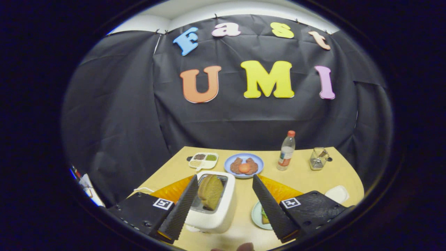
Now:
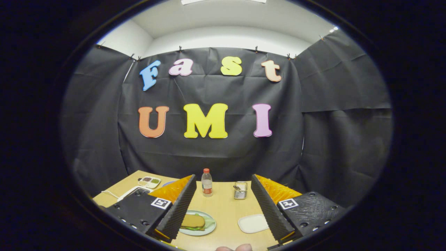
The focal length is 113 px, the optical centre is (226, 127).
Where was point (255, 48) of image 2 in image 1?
[296, 20]
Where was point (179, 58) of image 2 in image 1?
[219, 23]
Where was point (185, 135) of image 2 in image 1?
[245, 95]
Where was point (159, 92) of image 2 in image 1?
[204, 54]
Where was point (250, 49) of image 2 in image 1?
[291, 20]
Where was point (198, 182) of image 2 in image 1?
[266, 152]
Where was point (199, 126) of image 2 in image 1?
[261, 83]
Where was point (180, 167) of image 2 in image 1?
[239, 135]
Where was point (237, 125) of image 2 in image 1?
[302, 84]
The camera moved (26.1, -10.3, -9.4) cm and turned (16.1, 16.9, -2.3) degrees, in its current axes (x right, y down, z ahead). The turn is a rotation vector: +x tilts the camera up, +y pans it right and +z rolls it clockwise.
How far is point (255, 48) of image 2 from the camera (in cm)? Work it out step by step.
Match in image 1: (296, 20)
Lens distortion: too large to triangulate
Estimated depth: about 86.2 cm
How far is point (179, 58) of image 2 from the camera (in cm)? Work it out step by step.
Match in image 1: (219, 23)
Lens distortion: too large to triangulate
Estimated depth: about 85.0 cm
